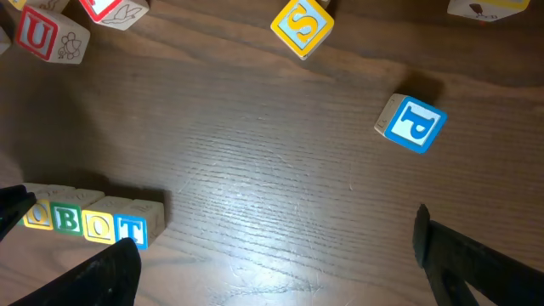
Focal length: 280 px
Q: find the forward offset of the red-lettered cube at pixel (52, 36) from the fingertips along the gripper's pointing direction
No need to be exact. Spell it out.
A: one hundred thirty-nine millimetres
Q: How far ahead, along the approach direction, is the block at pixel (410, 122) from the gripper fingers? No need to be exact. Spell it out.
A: ninety-seven millimetres
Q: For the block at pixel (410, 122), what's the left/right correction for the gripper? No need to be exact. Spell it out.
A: right by ninety millimetres
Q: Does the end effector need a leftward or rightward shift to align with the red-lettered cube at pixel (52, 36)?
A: left
